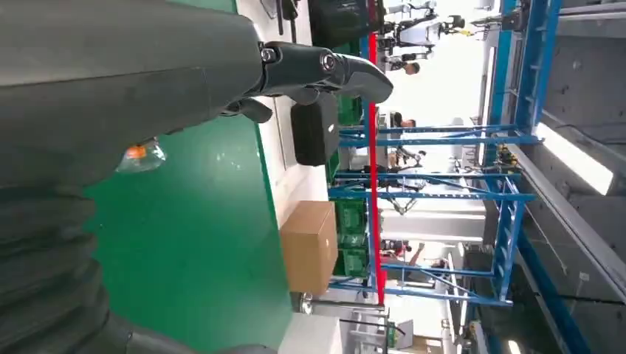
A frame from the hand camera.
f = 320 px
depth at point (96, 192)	14.5 in
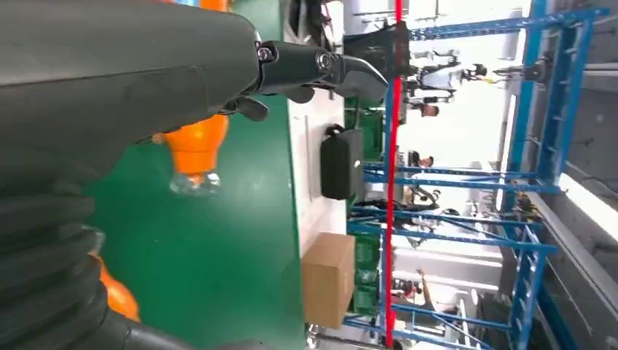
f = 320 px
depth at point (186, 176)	14.9 in
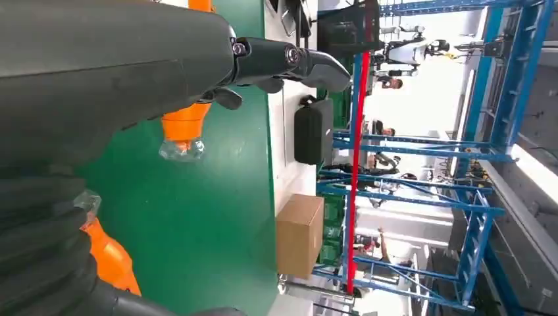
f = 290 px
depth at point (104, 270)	11.1 in
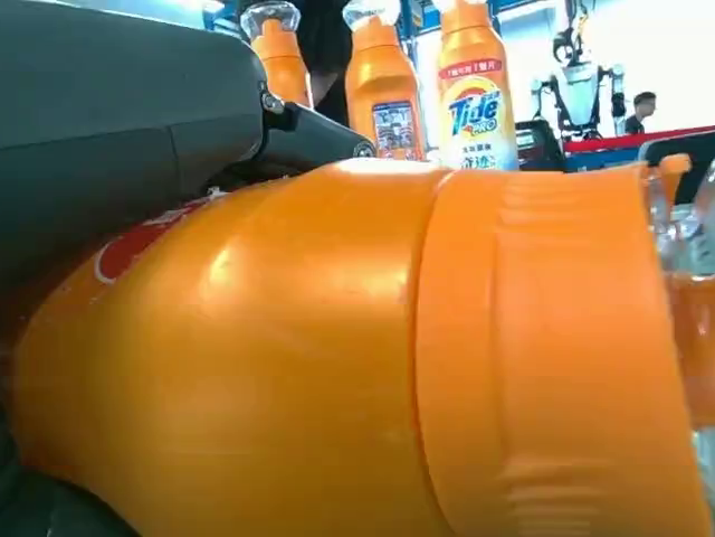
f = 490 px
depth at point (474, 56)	19.1 in
